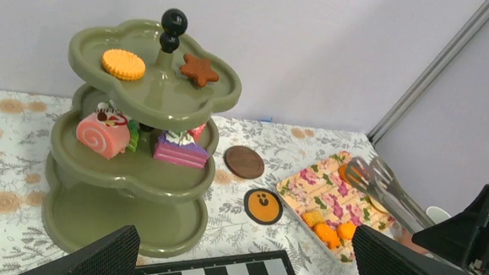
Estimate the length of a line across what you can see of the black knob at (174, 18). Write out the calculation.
Actual size ≈ 2.8 cm
Opposite edges: (174, 8), (174, 35)
Apparent size = 35 - 8 = 27 px
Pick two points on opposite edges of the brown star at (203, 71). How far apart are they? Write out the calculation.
Actual size ≈ 4.7 cm
Opposite edges: (181, 66), (218, 76)
Apparent size = sqrt((218 - 181)^2 + (76 - 66)^2) = 38 px
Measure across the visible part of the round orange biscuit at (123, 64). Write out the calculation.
Actual size ≈ 4.8 cm
Opposite edges: (103, 54), (142, 74)
Apparent size = sqrt((142 - 103)^2 + (74 - 54)^2) = 44 px
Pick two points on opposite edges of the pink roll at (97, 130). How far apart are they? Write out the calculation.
Actual size ≈ 6.0 cm
Opposite edges: (81, 121), (125, 147)
Apparent size = sqrt((125 - 81)^2 + (147 - 121)^2) = 51 px
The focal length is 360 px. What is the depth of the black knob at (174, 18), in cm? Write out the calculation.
Distance from the camera = focal length * actual size / apparent size = 360 * 2.8 / 27 = 37.3 cm
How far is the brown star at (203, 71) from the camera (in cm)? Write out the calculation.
Distance from the camera = focal length * actual size / apparent size = 360 * 4.7 / 38 = 44.5 cm
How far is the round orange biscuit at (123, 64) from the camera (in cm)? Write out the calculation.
Distance from the camera = focal length * actual size / apparent size = 360 * 4.8 / 44 = 39.3 cm
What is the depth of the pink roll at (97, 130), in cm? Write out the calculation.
Distance from the camera = focal length * actual size / apparent size = 360 * 6.0 / 51 = 42.4 cm
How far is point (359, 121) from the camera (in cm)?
102.1
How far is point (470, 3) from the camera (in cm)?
79.0
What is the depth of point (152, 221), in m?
0.584
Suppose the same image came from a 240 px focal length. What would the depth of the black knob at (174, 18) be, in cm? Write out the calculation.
Distance from the camera = focal length * actual size / apparent size = 240 * 2.8 / 27 = 24.9 cm
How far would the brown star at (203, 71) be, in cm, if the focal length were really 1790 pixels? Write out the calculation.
Distance from the camera = focal length * actual size / apparent size = 1790 * 4.7 / 38 = 221.4 cm
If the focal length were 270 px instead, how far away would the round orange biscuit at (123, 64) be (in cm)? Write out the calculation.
Distance from the camera = focal length * actual size / apparent size = 270 * 4.8 / 44 = 29.5 cm
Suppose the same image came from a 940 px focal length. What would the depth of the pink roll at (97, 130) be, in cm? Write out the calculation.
Distance from the camera = focal length * actual size / apparent size = 940 * 6.0 / 51 = 110.6 cm
